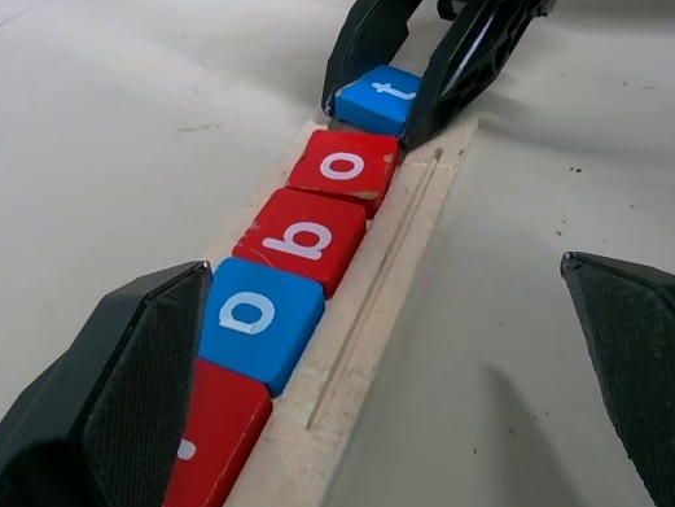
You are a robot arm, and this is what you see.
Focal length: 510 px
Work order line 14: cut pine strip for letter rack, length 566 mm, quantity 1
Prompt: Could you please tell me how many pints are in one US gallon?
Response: Eight pints

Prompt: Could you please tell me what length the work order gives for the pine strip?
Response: The work order gives a length of 566 mm.

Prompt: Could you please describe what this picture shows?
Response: Red and blue blocks with white lowercase letters sit in a row in a wooden holder on a pale surface, while a black gripper holds the blue block at the far end.

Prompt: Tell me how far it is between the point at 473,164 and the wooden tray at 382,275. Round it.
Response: 6 centimeters

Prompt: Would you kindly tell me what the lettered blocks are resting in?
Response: A light wooden holder

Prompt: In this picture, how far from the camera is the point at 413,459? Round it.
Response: 11 centimeters

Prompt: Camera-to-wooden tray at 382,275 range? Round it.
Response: 15 centimeters

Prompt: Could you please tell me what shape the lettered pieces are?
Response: Roughly square blocks

